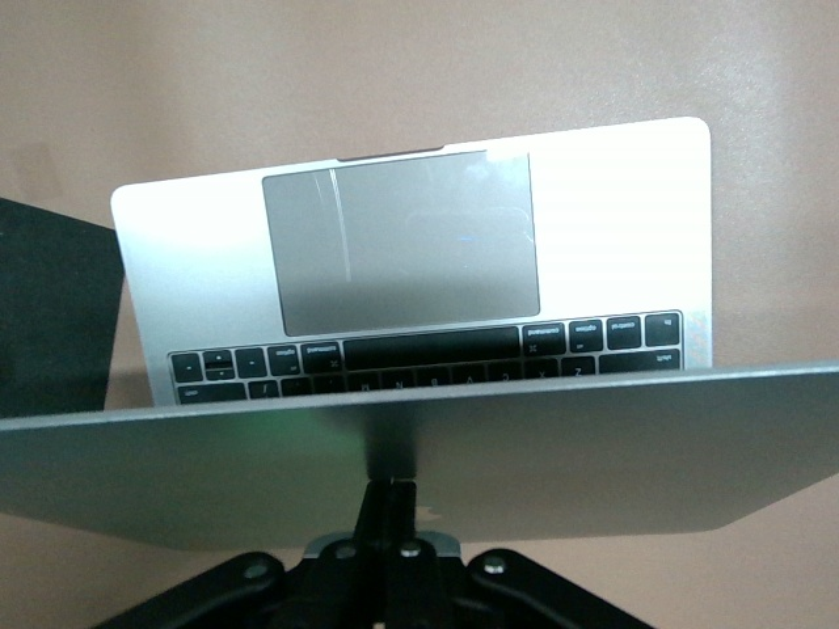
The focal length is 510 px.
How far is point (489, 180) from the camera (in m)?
0.251
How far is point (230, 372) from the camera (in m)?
0.279
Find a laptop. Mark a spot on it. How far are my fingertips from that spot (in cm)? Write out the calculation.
Where the fingertips would meet: at (391, 512), depth ~ 16.4 cm
Laptop: at (548, 254), depth ~ 25.4 cm
Forward = object depth - fingertip depth = 25.4 - 16.4 = 9.0 cm
Right of the fingertips ~ 7.3 cm
Down from the fingertips ~ -9.5 cm
Distance = sqrt(forward**2 + right**2 + down**2) = sqrt(9.0**2 + 7.3**2 + (-9.5)**2) = 15.0 cm
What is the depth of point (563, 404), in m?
0.114
